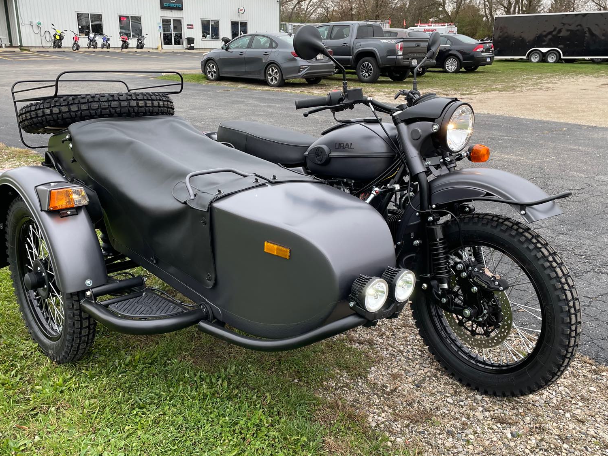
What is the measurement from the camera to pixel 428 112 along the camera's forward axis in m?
2.65

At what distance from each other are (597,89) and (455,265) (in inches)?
684

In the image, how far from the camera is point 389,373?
9.56 ft

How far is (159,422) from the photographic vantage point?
8.16ft

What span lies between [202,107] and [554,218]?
814 cm

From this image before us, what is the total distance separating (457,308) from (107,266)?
1.87 m

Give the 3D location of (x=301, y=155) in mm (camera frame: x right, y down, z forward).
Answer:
(-13, -405, 3181)

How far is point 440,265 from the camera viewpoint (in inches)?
104

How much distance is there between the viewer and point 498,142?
8.67 meters

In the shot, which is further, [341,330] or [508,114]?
[508,114]

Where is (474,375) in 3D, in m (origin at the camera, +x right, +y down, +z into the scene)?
(0.82, 0.71, 2.71)

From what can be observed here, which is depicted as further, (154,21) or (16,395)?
(154,21)

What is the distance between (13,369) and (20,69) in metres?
21.2

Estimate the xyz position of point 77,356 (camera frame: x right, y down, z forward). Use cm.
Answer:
(-113, 64, 282)

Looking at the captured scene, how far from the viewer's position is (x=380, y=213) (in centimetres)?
290

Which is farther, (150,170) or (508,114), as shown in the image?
(508,114)

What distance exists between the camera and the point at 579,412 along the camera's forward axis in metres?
2.61

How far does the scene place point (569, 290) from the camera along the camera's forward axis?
7.69ft

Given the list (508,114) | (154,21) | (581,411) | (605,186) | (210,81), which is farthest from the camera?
(154,21)

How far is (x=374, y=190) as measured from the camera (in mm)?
2902

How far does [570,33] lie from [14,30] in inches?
1307

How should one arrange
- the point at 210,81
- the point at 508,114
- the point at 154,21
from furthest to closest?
the point at 154,21 > the point at 210,81 > the point at 508,114

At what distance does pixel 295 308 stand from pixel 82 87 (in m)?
15.3
